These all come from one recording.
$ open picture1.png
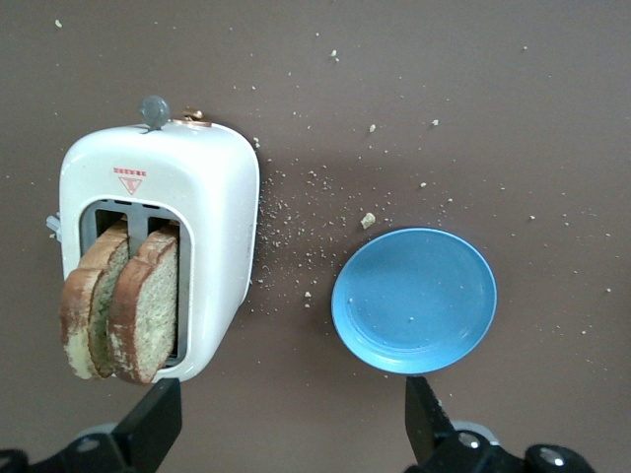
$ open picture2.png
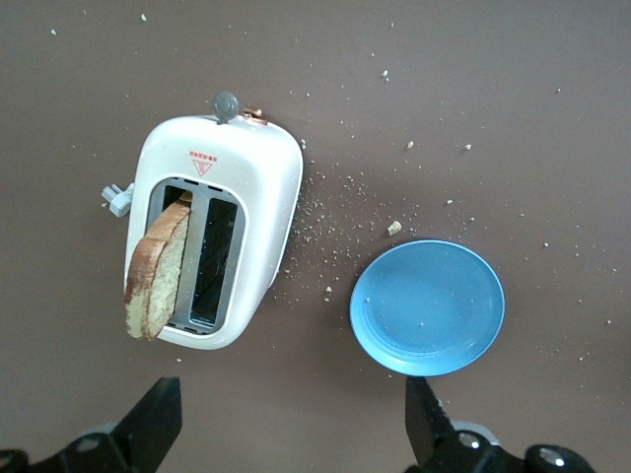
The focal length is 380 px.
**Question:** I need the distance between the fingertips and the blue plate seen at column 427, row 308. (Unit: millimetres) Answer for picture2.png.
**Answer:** 382

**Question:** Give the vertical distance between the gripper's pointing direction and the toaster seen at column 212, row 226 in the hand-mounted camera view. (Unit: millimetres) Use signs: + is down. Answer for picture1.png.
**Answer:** -61

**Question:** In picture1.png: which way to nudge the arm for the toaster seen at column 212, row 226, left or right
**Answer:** left

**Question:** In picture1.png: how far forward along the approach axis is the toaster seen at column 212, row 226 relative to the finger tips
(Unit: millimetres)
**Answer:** 138

